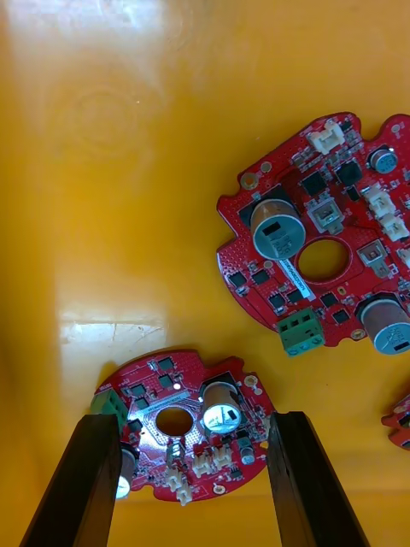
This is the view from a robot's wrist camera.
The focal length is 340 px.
Operator: What's the distance between pixel (245, 121) and the round red circuit board at (184, 427)?
Robot: roughly 14.2 cm
Operator: What's the distance between pixel (172, 374) and pixel (233, 497)?
Robot: roughly 11.3 cm
Operator: What's the distance between pixel (13, 251) and pixel (129, 14)?
Robot: roughly 8.8 cm
Operator: What's the distance between pixel (152, 33) and pixel (378, 338)?
Robot: roughly 12.7 cm
Operator: By how much does the camera's distance to the round red circuit board at (184, 427) exceed its distance to pixel (245, 121)?
Robot: roughly 5.9 cm
Operator: For this photo, is pixel (13, 251) or pixel (129, 14) closer to the camera?
Robot: pixel (129, 14)
Operator: pixel (233, 497) further from lens than pixel (378, 338)
Reply YES or NO.
Robot: YES
Operator: What's the depth of pixel (172, 374) in this frame?
Robot: roughly 15.3 cm
